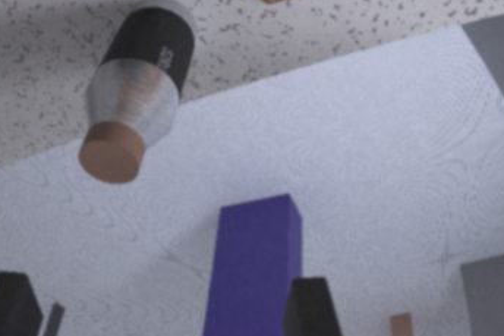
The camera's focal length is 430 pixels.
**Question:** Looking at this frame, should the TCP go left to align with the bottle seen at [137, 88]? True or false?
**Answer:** true

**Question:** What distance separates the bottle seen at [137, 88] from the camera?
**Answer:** 20.1 cm

